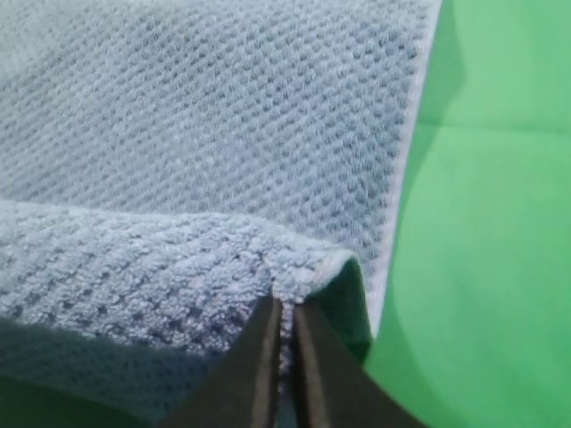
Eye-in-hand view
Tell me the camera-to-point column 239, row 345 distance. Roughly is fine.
92 millimetres

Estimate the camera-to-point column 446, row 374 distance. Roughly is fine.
214 millimetres

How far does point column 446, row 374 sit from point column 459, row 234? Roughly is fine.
70 millimetres

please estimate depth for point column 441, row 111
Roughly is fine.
251 millimetres

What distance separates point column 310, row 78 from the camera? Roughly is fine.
242 millimetres

